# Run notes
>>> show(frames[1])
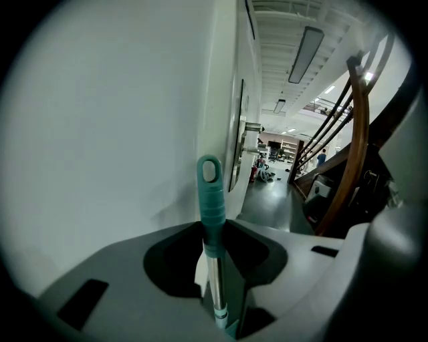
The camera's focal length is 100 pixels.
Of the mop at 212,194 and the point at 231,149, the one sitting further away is the point at 231,149.
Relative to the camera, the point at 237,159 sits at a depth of 11.9 inches.
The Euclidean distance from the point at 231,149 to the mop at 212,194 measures 7.0 inches.
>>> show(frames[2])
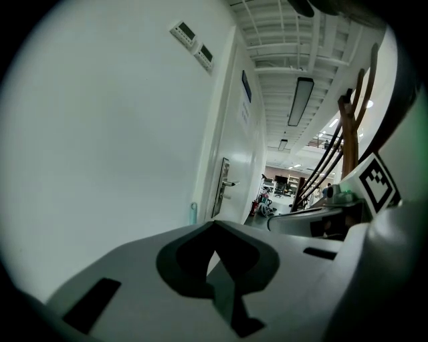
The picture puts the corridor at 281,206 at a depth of 126.4 inches.
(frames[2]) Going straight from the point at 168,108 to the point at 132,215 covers 10.1 inches.
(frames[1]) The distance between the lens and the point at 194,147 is 4.2 inches.
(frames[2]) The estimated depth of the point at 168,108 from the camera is 8.0 inches.
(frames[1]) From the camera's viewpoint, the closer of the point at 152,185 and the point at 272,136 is the point at 152,185.
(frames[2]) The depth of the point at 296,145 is 123.7 inches.
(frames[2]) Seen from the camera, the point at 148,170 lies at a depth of 7.7 inches.
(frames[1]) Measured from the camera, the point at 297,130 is 172.5 inches away.
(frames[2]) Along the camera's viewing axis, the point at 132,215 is 6.8 inches out.
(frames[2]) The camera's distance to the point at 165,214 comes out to 10.1 inches.
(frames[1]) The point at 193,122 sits 3.7 inches from the camera.
